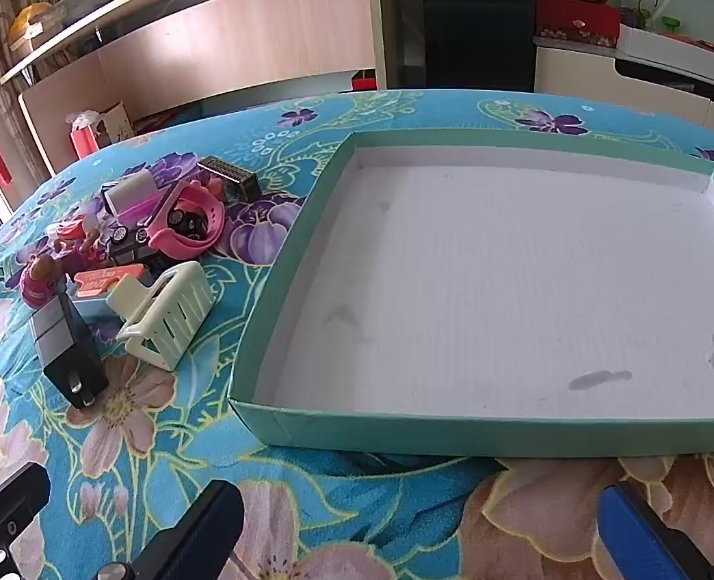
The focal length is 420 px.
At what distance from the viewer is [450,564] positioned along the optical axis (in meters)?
0.11

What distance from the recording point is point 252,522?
0.437 feet

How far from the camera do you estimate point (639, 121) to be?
0.34 metres

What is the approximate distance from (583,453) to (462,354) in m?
0.07

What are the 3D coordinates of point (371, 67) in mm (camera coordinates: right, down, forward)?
(23, -809, 1363)

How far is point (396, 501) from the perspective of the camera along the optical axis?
13.3 cm

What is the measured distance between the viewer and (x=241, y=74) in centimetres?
141.8

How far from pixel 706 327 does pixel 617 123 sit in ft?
0.90

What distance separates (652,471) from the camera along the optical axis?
0.385 feet

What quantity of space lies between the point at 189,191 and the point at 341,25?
129.4 cm

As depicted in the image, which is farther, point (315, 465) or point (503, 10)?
point (503, 10)

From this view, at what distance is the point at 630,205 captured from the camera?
0.24 meters

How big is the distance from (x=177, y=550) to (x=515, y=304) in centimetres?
17.2

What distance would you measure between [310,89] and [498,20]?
2.727 feet

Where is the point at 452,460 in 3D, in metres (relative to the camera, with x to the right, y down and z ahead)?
(0.034, 0.062, 0.140)

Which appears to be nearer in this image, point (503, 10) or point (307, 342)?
point (307, 342)

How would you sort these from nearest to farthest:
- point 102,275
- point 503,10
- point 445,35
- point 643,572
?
point 643,572 → point 102,275 → point 503,10 → point 445,35

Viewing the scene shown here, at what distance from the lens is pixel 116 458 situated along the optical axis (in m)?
0.16

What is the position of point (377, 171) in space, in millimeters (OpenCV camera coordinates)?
(14, -89, 306)

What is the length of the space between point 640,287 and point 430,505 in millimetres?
157

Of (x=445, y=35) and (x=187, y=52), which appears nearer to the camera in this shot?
(x=445, y=35)

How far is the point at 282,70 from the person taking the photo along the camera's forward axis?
1.40 metres

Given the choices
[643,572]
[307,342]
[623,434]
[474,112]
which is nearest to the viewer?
[643,572]
